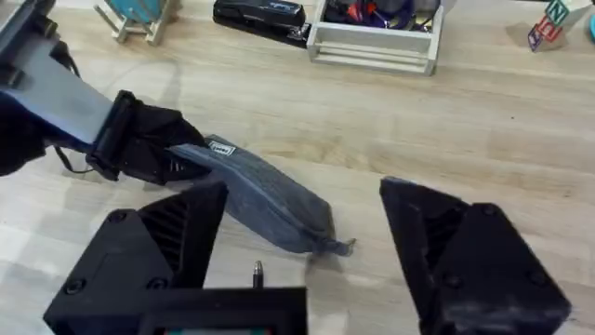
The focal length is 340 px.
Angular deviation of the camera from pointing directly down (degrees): 21 degrees
